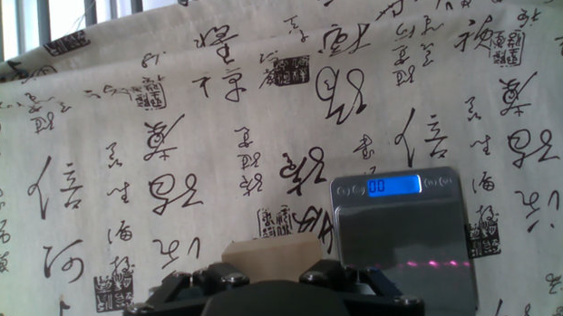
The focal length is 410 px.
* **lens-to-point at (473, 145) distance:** 33.7 cm
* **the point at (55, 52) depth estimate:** 31.9 cm
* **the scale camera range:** 32.1 cm
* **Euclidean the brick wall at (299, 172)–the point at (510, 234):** Can't see any brick wall
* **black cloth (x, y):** Not in frame
